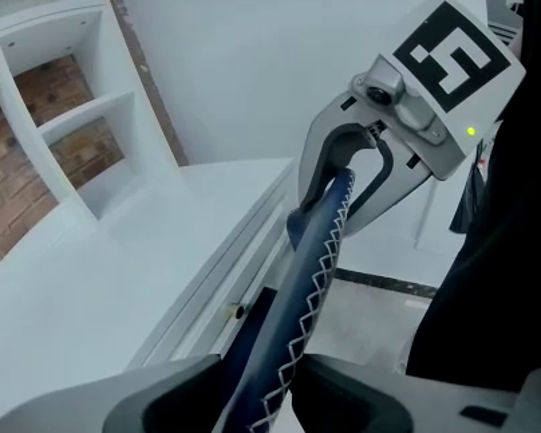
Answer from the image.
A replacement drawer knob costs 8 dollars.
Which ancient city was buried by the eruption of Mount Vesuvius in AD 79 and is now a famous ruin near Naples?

Pompeii

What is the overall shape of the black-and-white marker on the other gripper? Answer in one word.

Square

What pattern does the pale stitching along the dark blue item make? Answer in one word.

Zigzag

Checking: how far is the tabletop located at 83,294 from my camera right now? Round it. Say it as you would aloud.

twenty-one centimetres

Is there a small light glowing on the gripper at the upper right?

Yes, a yellow-green one

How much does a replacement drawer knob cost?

8 dollars

